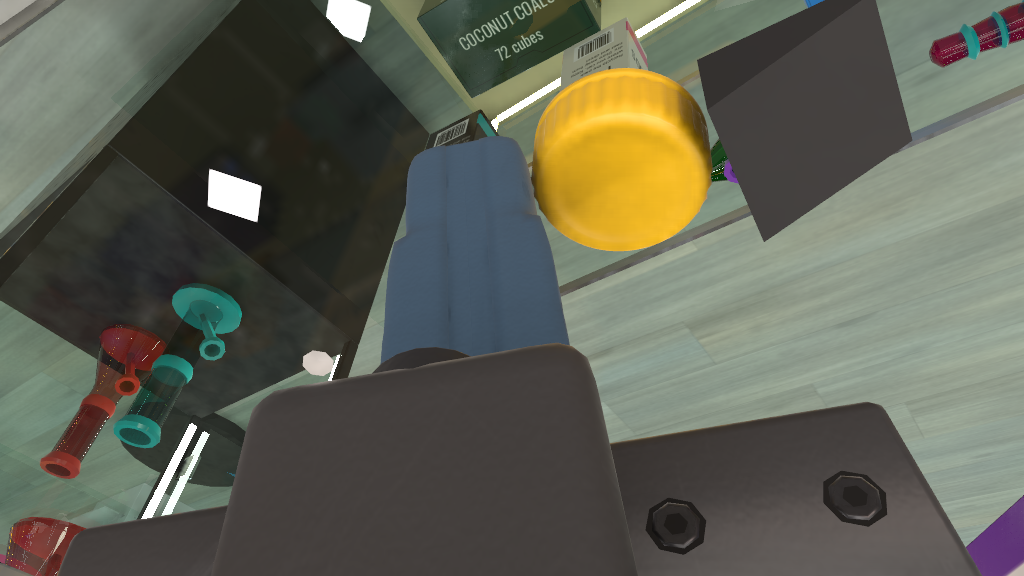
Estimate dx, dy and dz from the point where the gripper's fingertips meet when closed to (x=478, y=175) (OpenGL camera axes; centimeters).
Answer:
(0.2, -0.1, 1.5)

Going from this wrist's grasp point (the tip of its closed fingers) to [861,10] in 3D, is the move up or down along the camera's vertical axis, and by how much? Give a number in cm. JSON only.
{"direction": "up", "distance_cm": 2.1}

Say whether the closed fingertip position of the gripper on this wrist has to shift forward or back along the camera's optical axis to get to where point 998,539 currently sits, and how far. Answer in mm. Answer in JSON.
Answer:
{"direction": "forward", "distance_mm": 74}

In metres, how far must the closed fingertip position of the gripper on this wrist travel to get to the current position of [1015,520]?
0.186

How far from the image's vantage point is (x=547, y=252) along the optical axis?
0.094m

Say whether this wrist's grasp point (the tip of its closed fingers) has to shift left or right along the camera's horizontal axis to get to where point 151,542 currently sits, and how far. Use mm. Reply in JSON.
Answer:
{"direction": "left", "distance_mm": 26}

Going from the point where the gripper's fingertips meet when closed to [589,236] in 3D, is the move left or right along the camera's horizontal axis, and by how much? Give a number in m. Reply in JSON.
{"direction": "right", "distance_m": 0.021}

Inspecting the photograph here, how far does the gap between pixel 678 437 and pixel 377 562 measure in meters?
0.032

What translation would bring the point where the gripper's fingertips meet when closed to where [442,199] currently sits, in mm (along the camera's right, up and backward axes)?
(-4, -6, 19)

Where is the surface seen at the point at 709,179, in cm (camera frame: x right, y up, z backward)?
(3.3, 1.8, -11.5)

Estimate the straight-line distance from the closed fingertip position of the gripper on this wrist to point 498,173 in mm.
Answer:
17

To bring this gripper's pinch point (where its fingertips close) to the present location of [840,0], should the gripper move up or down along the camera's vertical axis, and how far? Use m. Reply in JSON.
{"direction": "up", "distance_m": 0.023}

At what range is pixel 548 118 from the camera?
0.118 meters

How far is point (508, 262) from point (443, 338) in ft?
0.049

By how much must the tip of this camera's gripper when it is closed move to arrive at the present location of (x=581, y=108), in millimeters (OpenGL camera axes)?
(19, 10, 16)

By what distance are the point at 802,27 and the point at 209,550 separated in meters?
0.103

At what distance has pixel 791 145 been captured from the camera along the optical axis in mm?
107

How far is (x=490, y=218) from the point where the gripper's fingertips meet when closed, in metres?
0.027

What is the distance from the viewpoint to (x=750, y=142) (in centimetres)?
10.5

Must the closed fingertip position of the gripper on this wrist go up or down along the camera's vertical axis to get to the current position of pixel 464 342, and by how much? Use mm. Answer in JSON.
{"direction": "down", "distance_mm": 26}
